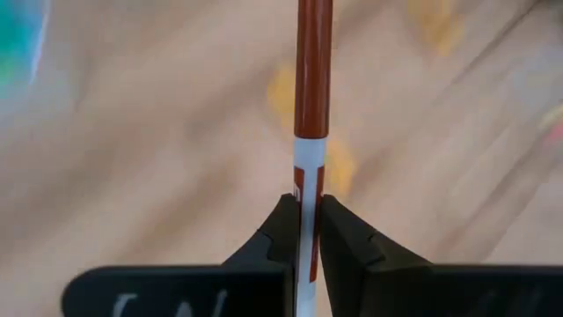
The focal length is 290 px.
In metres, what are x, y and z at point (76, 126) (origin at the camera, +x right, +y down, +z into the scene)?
(-0.156, -0.026, 0.212)

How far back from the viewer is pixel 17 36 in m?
0.203

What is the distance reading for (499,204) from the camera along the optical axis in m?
0.331

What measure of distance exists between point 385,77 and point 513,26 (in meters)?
0.204

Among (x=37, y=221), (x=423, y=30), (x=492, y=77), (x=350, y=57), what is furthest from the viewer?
(x=492, y=77)

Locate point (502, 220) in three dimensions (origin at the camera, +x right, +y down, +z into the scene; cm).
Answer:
(25.8, 7.0, 33.2)

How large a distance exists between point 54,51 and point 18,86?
3.5 centimetres

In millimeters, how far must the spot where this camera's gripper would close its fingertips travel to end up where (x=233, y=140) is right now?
151

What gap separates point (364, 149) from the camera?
0.927 feet

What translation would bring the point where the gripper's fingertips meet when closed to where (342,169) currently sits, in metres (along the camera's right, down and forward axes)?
(0.046, -0.011, 0.165)

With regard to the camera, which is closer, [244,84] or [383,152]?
[244,84]

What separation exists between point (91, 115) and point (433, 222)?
1.098 feet

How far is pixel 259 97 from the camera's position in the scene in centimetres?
25.4

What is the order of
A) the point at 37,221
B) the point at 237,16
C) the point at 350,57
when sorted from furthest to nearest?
the point at 350,57, the point at 237,16, the point at 37,221

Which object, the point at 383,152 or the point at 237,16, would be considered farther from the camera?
the point at 383,152

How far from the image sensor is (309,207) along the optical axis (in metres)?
0.098

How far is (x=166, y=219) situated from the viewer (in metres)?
0.228

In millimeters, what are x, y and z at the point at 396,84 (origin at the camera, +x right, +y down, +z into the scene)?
(117, -80, 296)

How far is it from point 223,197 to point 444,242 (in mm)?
241

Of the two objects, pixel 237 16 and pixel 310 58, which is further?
pixel 237 16

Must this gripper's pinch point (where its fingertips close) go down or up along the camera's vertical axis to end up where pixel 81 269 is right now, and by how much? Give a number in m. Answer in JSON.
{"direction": "down", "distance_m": 0.062}

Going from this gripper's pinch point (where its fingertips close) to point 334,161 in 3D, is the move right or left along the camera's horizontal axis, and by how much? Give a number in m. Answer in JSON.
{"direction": "right", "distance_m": 0.038}

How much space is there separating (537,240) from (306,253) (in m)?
0.398

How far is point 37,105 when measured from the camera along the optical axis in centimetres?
20.6

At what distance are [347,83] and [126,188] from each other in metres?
0.217

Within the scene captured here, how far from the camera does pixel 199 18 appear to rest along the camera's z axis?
0.242 m

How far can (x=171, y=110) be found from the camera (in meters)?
0.232
